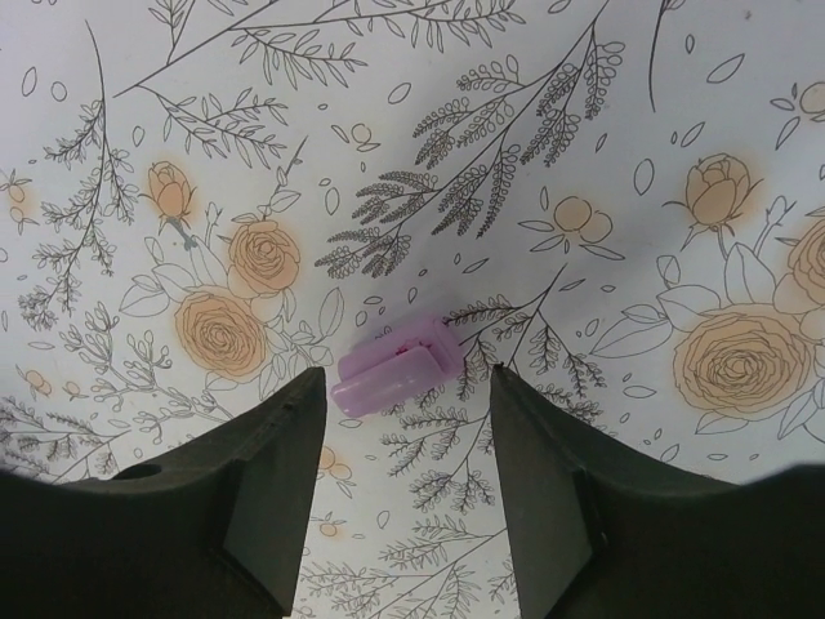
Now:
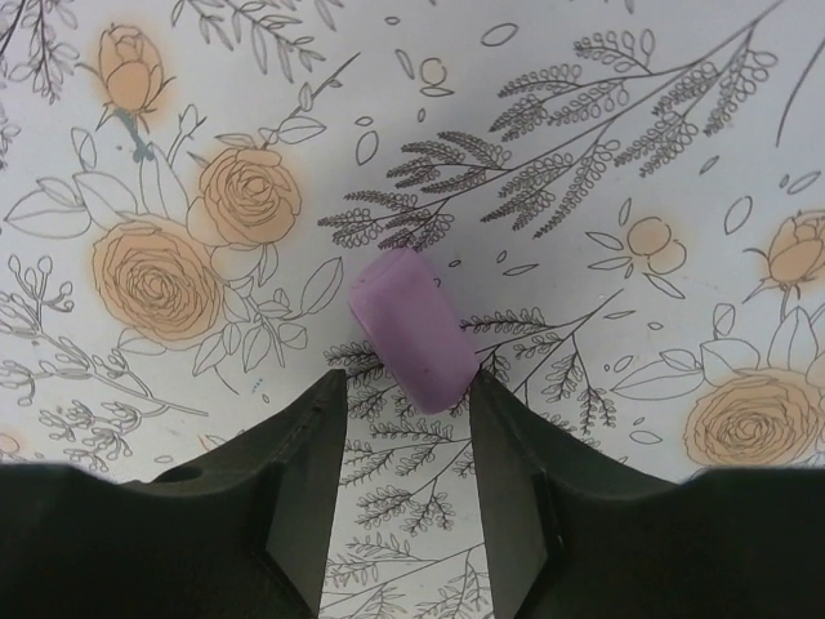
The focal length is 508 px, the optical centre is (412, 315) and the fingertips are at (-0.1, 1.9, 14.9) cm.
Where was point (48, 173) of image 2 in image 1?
[137, 272]
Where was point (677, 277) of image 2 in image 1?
[611, 242]
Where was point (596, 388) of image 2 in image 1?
[576, 354]
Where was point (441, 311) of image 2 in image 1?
[424, 313]
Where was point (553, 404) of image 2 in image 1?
[543, 375]
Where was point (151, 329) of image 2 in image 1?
[224, 370]
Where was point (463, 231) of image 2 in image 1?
[421, 245]
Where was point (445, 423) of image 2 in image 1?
[458, 408]
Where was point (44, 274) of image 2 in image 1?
[149, 343]
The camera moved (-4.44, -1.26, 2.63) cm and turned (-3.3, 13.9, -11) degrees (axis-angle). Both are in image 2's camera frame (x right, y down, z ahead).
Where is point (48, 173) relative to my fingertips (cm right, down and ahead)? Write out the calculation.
In image 1: (137, 272)
Lens distortion: small
With the camera's turn undone = (137, 272) rotated by (3.3, -13.9, 11) degrees = (-34, 156)
Parallax in x = -34 - 48 = -82 px
Pixels from centre = -34 - 412 = -446 px
Depth = (focal length × move right - pixels from centre × move ahead) / parallax = (508 × (-4.44) - (-446) × 2.63) / (-82) = (-2255.52 - (-1172.98)) / (-82) = -1082.54 / (-82) = 13.2 cm
Right of the camera ≈ -9.6 cm
Down from the camera ≈ -3.8 cm
Offset = (right, down, depth) - fingertips = (-9.6, -3.8, 13.2) - (-0.1, 1.9, 14.9) = (-9.5, -5.7, -1.7) cm
Between the fingers? no
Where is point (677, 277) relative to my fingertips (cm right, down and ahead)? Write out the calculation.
In image 1: (611, 242)
Lens distortion: small
With the camera's turn undone = (611, 242) rotated by (3.3, -13.9, 11) degrees = (493, 243)
Parallax in x = 493 - 677 = -184 px
Pixels from centre = 493 - 412 = 81 px
Depth = (focal length × move right - pixels from centre × move ahead) / parallax = (508 × (-4.44) - 81 × 2.63) / (-184) = (-2255.52 - 213.03) / (-184) = -2468.55 / (-184) = 13.4 cm
Right of the camera = (x - centre x) × depth / focal length = (677 - 412) × 13.4 / 508 = 7.0 cm
Down from the camera = (y - centre y) × depth / focal length = (277 - 315) × 13.4 / 508 = -1.0 cm
Offset = (right, down, depth) - fingertips = (7.0, -1.0, 13.4) - (-0.1, 1.9, 14.9) = (7.1, -2.9, -1.5) cm
Between the fingers? no
